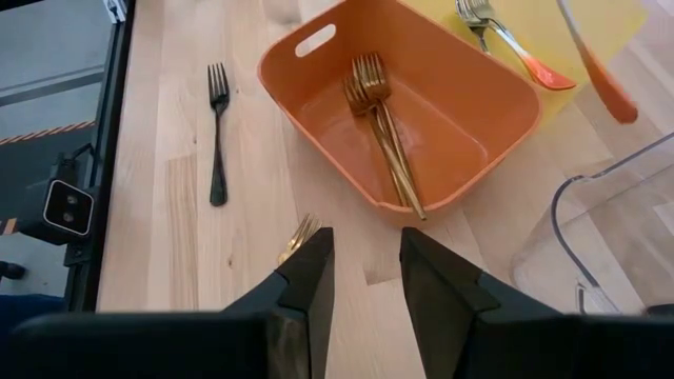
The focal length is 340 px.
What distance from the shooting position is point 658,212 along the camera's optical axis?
0.873ft

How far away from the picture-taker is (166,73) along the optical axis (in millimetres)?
421

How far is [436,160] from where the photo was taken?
0.311m

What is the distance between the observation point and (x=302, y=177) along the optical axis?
1.063 ft

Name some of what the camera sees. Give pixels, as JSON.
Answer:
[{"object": "orange handle", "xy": [603, 73]}]

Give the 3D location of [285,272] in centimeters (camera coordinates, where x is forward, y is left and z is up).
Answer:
(7.4, 1.1, -1.7)

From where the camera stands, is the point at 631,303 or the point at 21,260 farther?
the point at 21,260

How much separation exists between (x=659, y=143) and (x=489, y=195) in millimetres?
154

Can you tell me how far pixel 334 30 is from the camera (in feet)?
1.085

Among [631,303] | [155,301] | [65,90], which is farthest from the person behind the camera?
[65,90]

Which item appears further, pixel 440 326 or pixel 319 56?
pixel 319 56

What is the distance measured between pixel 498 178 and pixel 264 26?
0.335 metres

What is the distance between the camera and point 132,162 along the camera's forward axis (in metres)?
0.363

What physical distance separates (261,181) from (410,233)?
0.248 m

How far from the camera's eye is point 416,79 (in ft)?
1.115

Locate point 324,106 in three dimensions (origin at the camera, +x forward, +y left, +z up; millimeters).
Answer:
(356, 11, 88)

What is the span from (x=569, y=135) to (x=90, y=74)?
6.958 ft

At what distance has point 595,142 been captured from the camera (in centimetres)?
30.2
